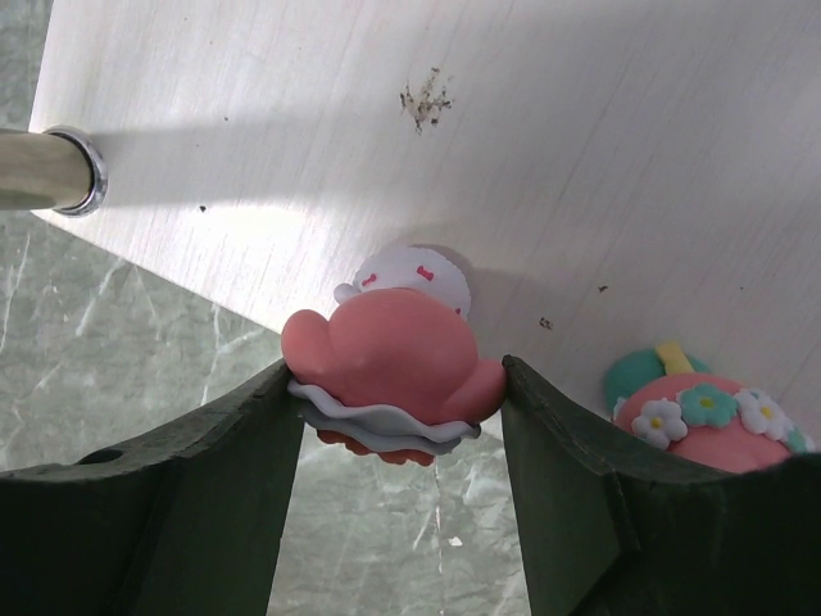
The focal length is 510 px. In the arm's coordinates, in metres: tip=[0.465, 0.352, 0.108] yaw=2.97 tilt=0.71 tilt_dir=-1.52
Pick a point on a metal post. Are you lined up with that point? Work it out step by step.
Metal post: at (53, 170)
Spot straight below the gripper: (401, 367)
Gap right in the picture ≈ -0.115 m
Gap up in the picture ≈ 0.059 m
Picture right, in the arm's axes = (cos(yaw), sin(yaw)) = (cos(2.97), sin(2.97)) = (-0.985, 0.171)
Picture up, in the arm's axes = (-sin(yaw), cos(yaw)) = (-0.171, -0.985)
Move = gap right · picture right + gap up · picture up = -0.115 · (-0.985, 0.171) + 0.059 · (-0.171, -0.985) = (0.103, -0.078) m
Target = tip + move = (0.465, 0.352) + (0.103, -0.078) = (0.568, 0.274) m
Length of the move = √(0.103² + (-0.078)²) = 0.129 m
Lined up (within 0.02 m)? 0.129 ≥ 0.02, so no
